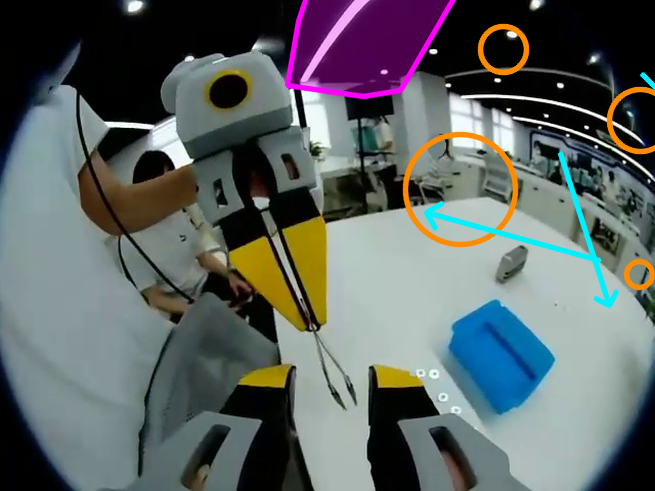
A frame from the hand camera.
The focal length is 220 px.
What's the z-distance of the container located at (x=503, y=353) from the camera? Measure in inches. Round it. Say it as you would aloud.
Ten inches.
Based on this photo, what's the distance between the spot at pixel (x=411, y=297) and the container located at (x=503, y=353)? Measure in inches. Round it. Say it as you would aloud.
Nine inches.
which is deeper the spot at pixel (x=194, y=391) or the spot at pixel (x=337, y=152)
The spot at pixel (x=337, y=152).
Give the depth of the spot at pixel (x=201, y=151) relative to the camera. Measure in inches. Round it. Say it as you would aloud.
Four inches.
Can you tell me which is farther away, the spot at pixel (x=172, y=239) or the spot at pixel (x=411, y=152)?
The spot at pixel (x=411, y=152).
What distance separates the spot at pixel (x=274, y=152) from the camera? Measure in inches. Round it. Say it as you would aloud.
Five inches.
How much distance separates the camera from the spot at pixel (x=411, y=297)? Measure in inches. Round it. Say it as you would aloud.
Sixteen inches.
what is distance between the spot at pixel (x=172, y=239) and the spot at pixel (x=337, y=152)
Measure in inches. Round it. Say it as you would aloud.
One hundred sixty-one inches.
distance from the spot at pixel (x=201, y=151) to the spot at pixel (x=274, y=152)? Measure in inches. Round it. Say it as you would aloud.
Two inches.
